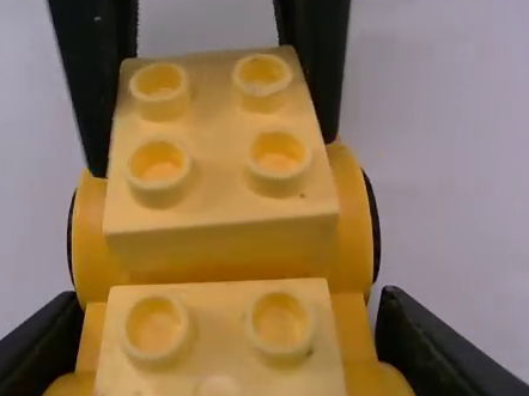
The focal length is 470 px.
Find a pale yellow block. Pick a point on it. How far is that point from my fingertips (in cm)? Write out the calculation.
Where the fingertips would meet: pixel (229, 316), depth ≈ 9.5 cm
Pale yellow block: pixel (186, 360), depth ≈ 6.0 cm
Forward = object depth − fingertip depth = 6.0 − 9.5 = -3.5 cm
Right of the fingertips ≈ -0.6 cm
Down from the fingertips ≈ -0.7 cm
Distance = √(forward² + right² + down²) = √((-3.5)² + (-0.6)² + (-0.7)²) = 3.6 cm
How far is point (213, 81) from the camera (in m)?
0.080
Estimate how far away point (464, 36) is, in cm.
16.8
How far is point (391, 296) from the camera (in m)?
0.087
